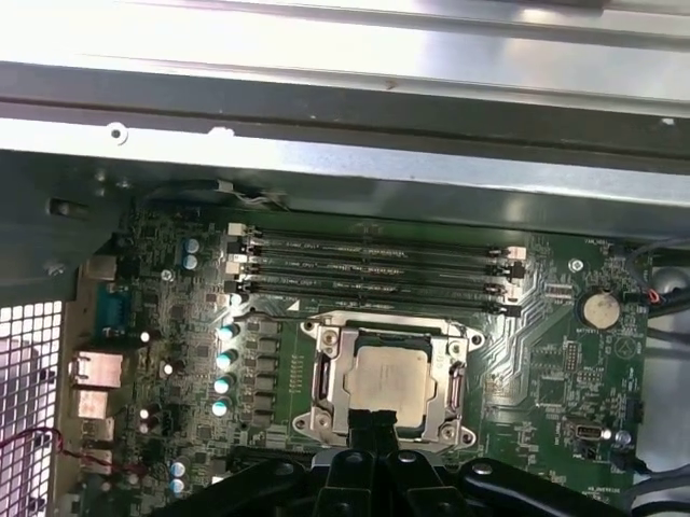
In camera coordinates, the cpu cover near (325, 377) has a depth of 0.236 m.
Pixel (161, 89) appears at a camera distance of 0.090 m.
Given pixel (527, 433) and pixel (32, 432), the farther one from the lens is pixel (527, 433).
